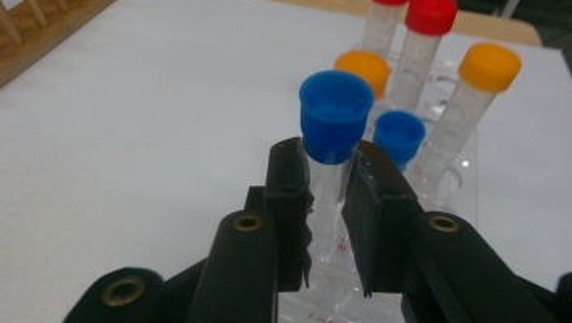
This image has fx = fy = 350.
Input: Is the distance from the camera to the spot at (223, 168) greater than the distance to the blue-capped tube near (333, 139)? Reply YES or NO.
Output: YES.
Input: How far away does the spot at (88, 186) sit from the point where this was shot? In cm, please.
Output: 23.9 centimeters.
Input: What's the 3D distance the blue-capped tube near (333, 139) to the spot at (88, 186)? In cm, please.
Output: 22.2 centimeters.
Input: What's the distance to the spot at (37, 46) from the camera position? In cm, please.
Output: 32.1 centimeters.
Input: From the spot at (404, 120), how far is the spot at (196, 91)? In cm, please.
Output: 22.4 centimeters.
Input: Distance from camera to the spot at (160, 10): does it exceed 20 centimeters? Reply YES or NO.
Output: YES.
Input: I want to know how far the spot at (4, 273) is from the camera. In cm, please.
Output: 20.1 centimeters.
